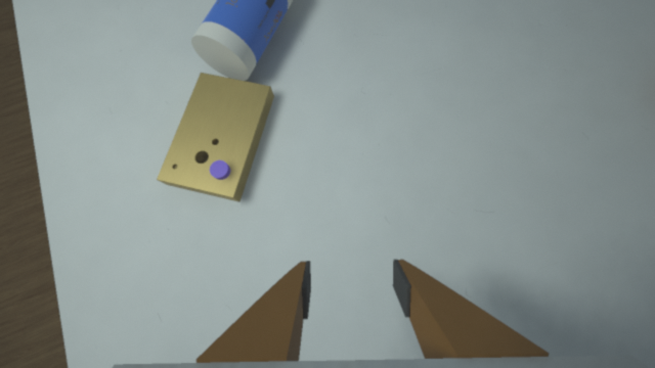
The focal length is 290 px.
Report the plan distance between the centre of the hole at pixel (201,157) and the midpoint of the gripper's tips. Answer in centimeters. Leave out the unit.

15.6

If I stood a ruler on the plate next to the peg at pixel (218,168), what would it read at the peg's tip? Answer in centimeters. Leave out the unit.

0.7

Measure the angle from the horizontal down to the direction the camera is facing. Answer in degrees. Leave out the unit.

74

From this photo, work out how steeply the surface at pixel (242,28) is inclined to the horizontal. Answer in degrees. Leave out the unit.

39

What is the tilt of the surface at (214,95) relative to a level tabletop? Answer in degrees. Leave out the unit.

0

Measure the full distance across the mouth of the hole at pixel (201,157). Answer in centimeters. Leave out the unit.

1.2

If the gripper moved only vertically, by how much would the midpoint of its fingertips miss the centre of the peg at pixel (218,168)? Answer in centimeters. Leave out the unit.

13.3

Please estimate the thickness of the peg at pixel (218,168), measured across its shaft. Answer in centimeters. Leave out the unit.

1.6

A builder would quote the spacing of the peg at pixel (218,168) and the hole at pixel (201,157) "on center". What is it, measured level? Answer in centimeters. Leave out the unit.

2.3

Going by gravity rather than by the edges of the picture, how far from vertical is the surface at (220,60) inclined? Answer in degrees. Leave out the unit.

0

